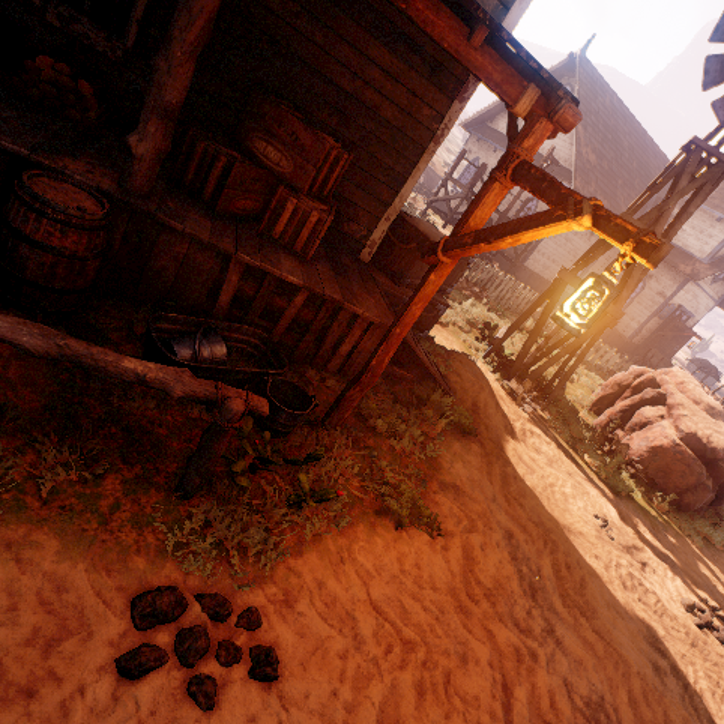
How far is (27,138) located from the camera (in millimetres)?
4155

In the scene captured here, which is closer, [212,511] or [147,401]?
[212,511]

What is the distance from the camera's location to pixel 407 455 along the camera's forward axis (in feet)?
18.1

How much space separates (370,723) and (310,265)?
441 cm

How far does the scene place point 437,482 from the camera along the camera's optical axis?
545 centimetres

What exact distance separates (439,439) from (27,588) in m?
4.64

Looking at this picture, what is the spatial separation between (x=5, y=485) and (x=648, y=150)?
113 feet

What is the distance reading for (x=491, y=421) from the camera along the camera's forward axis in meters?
7.43

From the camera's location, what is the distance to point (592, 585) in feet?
18.0

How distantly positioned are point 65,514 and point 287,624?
153 centimetres

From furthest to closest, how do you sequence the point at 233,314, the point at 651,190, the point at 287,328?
the point at 651,190 > the point at 287,328 > the point at 233,314

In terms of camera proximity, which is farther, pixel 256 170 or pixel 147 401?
pixel 256 170

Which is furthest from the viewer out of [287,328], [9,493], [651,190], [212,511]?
[651,190]

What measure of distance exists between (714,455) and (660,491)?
4.16ft

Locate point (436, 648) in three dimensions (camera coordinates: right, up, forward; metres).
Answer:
(0.57, -2.18, 3.54)

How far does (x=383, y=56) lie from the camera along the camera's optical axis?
19.1 feet

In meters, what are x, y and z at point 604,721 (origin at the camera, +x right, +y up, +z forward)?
(2.03, -3.02, 3.86)

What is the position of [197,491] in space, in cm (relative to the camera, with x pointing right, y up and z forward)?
(-120, -96, 350)

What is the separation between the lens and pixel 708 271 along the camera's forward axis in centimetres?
2313

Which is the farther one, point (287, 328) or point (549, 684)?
point (287, 328)

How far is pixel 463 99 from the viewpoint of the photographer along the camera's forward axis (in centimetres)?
625

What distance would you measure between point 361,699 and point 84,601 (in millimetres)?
1726

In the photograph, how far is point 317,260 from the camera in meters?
5.96
